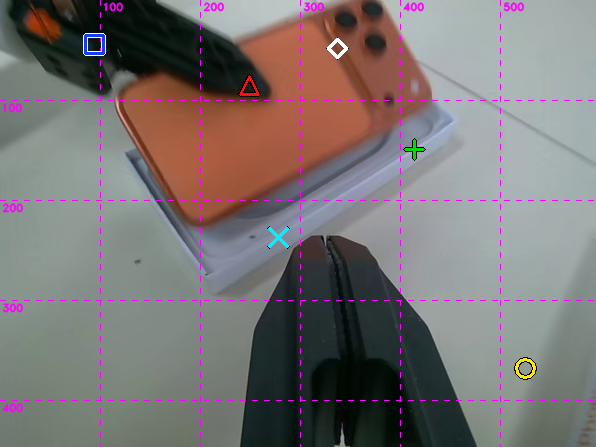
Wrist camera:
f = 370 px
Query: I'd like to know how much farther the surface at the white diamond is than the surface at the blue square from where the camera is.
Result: Along the optical axis, the surface at the white diamond is offset behind the surface at the blue square by 34 millimeters.
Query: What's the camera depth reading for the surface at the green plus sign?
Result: The surface at the green plus sign is at a depth of 212 millimeters.
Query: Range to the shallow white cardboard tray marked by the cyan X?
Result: From the lens, the shallow white cardboard tray marked by the cyan X is about 179 millimeters away.
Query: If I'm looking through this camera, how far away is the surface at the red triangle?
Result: The camera sees the surface at the red triangle at a depth of 163 millimeters.
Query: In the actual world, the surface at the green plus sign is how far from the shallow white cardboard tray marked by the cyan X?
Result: The direct distance between the surface at the green plus sign and the shallow white cardboard tray marked by the cyan X works out to 97 millimeters.
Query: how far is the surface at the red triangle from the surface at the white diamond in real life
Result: Measured point to point, the surface at the white diamond and the surface at the red triangle are 55 millimeters apart.
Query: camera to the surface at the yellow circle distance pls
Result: The camera is separated from the surface at the yellow circle by 164 millimeters.
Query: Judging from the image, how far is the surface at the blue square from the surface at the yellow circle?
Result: The segment joining the surface at the blue square and the surface at the yellow circle has a length of 235 millimeters.
